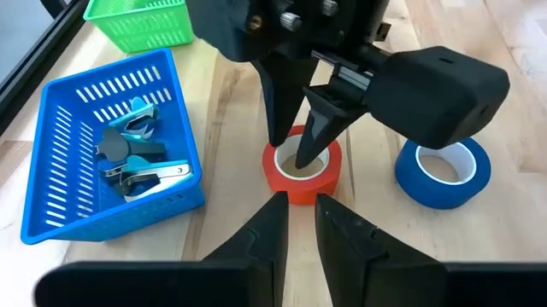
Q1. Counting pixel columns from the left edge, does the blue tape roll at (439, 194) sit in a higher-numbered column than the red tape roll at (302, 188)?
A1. yes

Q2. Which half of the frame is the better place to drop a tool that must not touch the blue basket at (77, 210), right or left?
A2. right

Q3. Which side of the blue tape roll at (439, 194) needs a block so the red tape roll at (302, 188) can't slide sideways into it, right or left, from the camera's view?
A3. left

